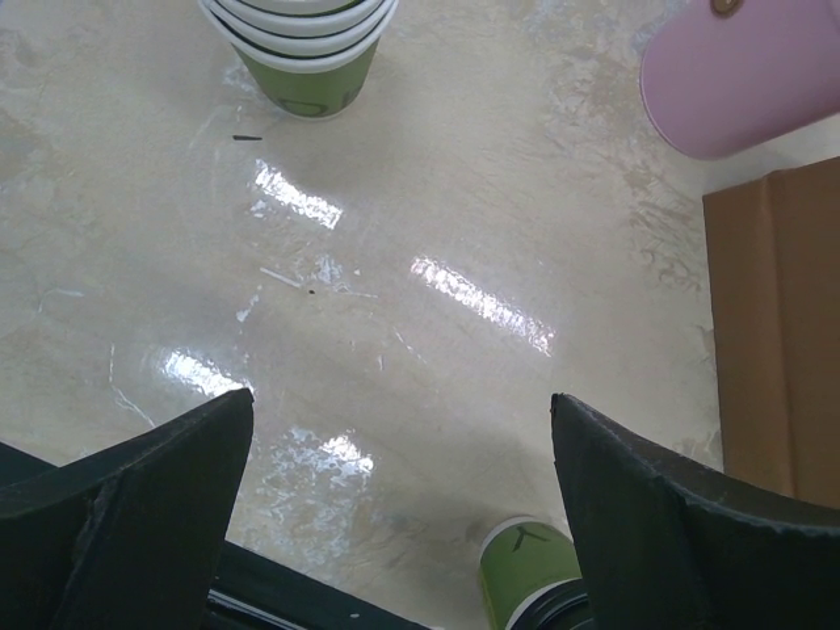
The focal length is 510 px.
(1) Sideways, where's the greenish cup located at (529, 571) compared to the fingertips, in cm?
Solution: Taken left-right from the claw, the greenish cup located at (529, 571) is located 6.2 centimeters right.
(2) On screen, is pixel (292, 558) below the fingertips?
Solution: Yes.
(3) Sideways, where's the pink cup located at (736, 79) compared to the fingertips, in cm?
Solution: Taken left-right from the claw, the pink cup located at (736, 79) is located 17.9 centimeters right.
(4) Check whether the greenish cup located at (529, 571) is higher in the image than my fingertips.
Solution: No.
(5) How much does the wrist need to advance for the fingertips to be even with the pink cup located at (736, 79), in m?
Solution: In the pointing direction, the distance still to close between the jaws and the pink cup located at (736, 79) is 0.201 meters.
